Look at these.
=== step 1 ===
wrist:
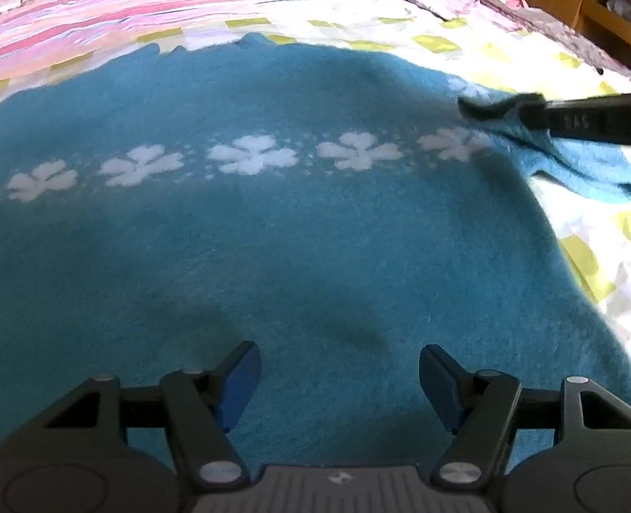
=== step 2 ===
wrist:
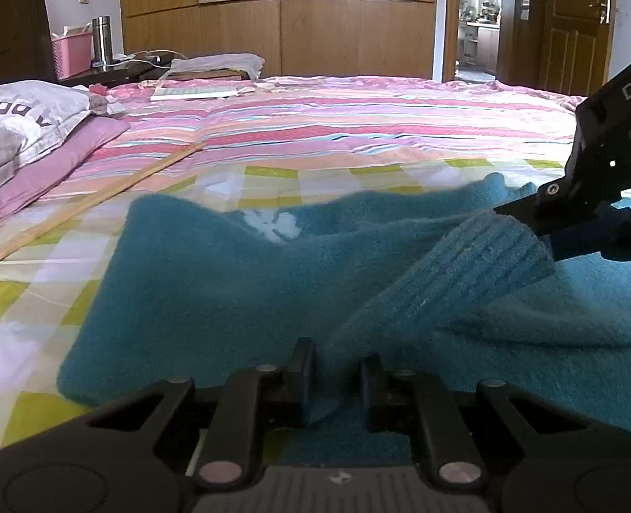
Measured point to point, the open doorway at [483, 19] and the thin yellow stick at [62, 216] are 608.6 cm apart.
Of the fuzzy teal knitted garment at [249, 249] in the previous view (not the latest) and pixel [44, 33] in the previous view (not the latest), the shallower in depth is the fuzzy teal knitted garment at [249, 249] in the previous view (not the latest).
